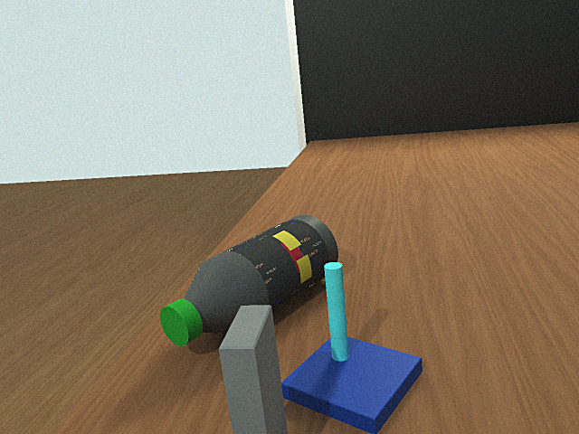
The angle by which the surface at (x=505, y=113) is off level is 90°.
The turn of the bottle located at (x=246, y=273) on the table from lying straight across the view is 52°.
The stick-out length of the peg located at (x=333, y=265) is 6.5 cm.
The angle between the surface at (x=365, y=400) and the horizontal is 0°.
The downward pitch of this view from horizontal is 18°.
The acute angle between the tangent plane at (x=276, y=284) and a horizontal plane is 80°.
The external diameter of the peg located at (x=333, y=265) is 1.1 cm.
